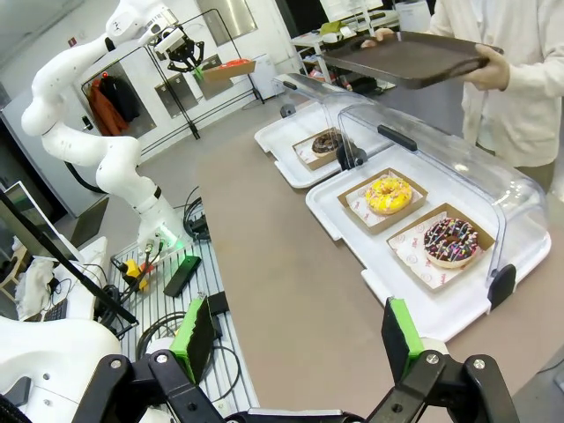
[INFO] nearer item, point 359,25 vs point 427,382: Point 427,382.
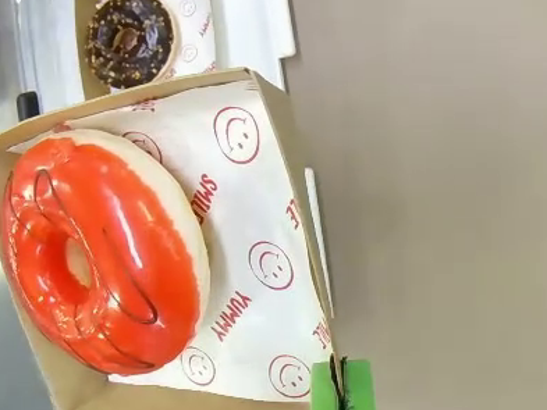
[INFO] nearer item, the red-glazed donut at 105,248 vs the cardboard box at 272,310: The red-glazed donut.
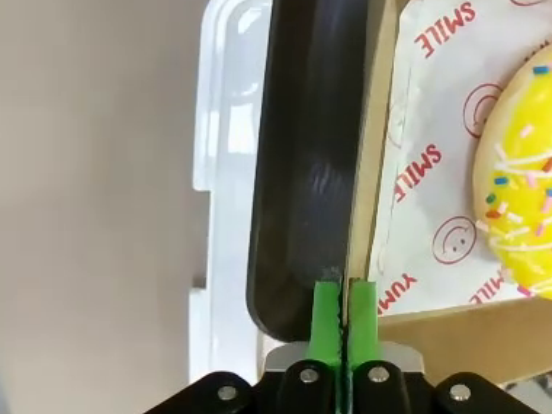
[INFO] nearer item, point 236,3 vs point 55,208: Point 236,3.
